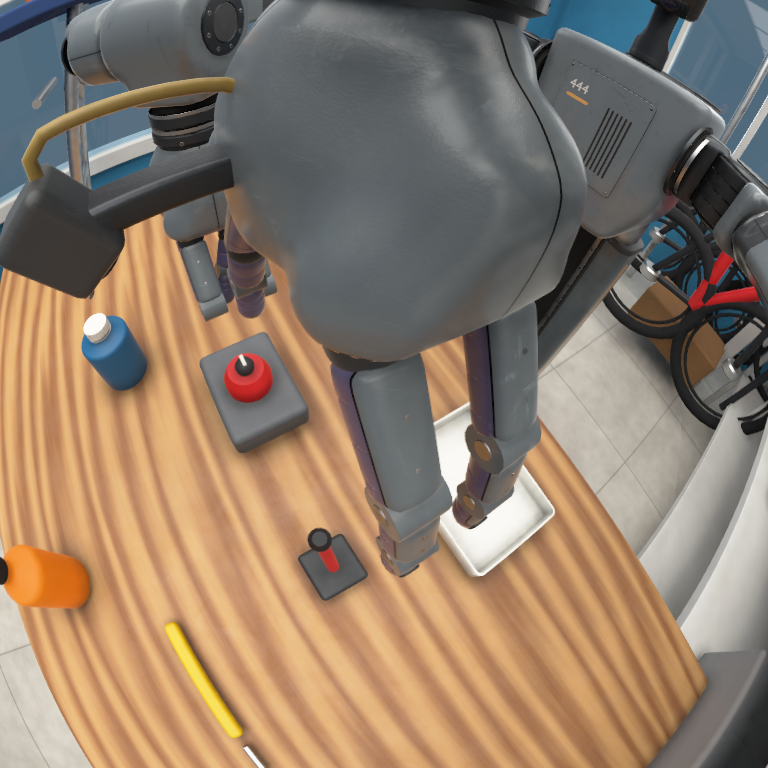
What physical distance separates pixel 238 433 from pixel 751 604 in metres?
1.269

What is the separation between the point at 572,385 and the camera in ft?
5.763

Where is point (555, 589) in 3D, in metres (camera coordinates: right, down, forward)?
(0.260, 0.311, 0.476)

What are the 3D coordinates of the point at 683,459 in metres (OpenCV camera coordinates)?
(1.676, 0.423, 1.635)

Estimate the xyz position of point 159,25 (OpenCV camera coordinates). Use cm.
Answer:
(-12.3, -19.6, 11.4)

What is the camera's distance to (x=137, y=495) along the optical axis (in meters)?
0.460

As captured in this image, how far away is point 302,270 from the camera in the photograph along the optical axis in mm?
66

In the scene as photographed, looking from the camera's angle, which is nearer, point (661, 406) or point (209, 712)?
point (209, 712)

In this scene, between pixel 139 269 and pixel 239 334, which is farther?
pixel 139 269

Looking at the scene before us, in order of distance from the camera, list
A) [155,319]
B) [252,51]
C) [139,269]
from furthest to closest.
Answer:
1. [139,269]
2. [155,319]
3. [252,51]

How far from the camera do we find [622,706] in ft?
1.221

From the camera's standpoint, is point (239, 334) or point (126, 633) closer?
point (126, 633)

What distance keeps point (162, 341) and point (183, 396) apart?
12.7 centimetres

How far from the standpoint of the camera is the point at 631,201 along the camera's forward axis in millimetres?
448

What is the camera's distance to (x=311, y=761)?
314 millimetres

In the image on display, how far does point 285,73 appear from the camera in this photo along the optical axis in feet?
0.156

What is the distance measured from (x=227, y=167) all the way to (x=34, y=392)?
761 mm

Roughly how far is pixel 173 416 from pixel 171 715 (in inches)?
17.78

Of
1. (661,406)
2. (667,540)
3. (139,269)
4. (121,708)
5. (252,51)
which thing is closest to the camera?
(252,51)

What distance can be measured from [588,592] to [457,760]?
32.5 centimetres

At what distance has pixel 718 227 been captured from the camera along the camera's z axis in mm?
323

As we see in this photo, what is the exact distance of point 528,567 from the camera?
1.612 feet

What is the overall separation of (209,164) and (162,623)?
551mm
